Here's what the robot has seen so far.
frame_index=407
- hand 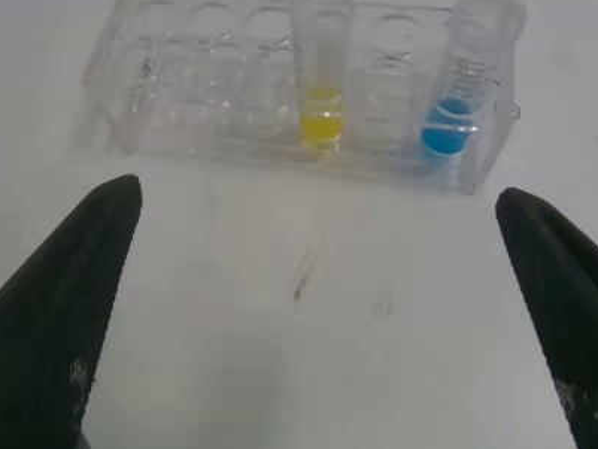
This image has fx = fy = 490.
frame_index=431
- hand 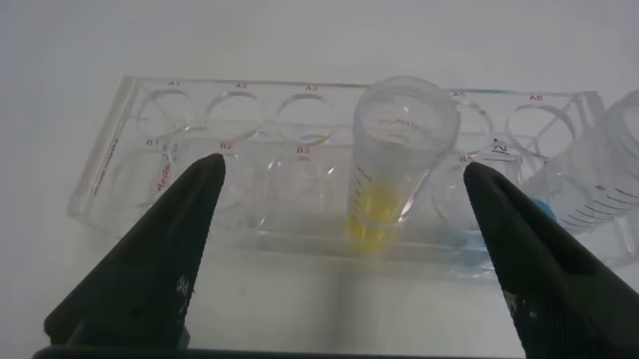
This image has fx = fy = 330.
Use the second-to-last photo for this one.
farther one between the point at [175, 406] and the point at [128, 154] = the point at [128, 154]
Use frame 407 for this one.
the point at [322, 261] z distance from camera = 0.296 m
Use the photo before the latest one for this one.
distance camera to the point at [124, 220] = 0.104 m
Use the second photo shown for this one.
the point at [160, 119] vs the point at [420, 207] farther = the point at [160, 119]
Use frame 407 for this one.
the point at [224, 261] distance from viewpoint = 0.299 m
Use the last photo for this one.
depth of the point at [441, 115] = 0.099 m
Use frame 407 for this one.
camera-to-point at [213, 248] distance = 0.302 m
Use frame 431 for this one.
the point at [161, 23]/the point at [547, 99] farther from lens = the point at [161, 23]
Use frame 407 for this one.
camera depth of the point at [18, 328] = 0.075 m
